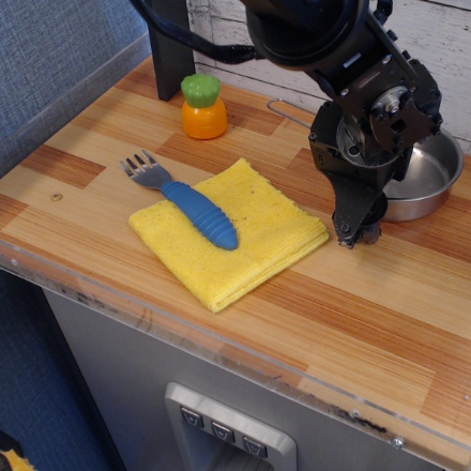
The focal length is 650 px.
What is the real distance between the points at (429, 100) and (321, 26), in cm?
12.7
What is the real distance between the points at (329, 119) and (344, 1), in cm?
15.7
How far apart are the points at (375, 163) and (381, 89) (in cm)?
8.7
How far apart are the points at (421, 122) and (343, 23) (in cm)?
12.2
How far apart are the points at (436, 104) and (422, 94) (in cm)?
1.0
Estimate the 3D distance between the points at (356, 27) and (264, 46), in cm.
3.7
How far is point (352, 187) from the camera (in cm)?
41.6
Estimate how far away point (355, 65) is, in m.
0.276
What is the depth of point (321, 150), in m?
0.393
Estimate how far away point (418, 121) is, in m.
0.339
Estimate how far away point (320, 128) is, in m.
0.385
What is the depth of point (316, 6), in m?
0.226
